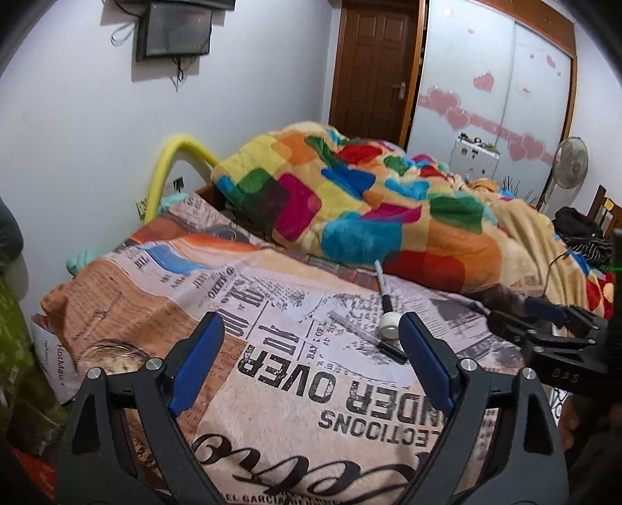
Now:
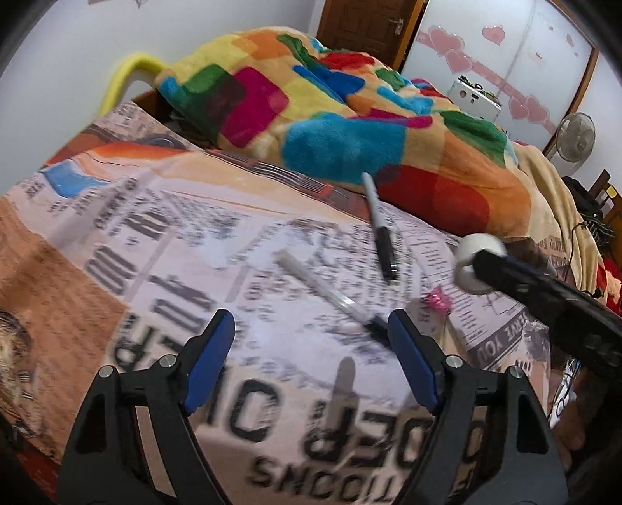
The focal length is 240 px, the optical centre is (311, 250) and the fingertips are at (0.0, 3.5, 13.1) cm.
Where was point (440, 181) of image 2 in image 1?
[427, 257]
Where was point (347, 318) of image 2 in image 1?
[367, 342]
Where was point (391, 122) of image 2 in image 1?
[392, 220]
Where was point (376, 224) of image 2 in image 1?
[382, 293]
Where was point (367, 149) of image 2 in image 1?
[377, 242]
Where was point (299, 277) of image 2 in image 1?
[341, 324]
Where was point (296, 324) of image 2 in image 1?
[341, 346]
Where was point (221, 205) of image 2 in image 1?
[293, 286]
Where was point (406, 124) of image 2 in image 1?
[402, 220]
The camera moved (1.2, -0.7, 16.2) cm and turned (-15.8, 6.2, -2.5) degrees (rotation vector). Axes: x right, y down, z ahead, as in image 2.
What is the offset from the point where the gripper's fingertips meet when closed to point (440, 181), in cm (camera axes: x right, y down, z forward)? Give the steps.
In image 1: (427, 257)
Lens distortion: too large to triangulate
Depth by eye ≈ 26.7 cm
Right of the camera ≈ 16.7 cm
Down from the camera ≈ -8.8 cm
From the fingertips = (right, down, depth) − fingertips = (16.7, -8.8, 26.7) − (0.0, 3.5, 13.1) = (16.7, -12.3, 13.6) cm
Between the fingers? no
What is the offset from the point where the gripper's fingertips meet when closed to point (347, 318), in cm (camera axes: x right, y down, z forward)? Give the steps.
In image 1: (367, 342)
Lens distortion: too large to triangulate
Depth by eye ≈ 15.3 cm
Right of the camera ≈ 2.4 cm
Down from the camera ≈ 4.5 cm
From the fingertips = (right, down, depth) − fingertips = (2.4, 4.5, 15.3) − (0.0, 3.5, 13.1) = (2.4, 1.0, 2.2) cm
Between the fingers? no
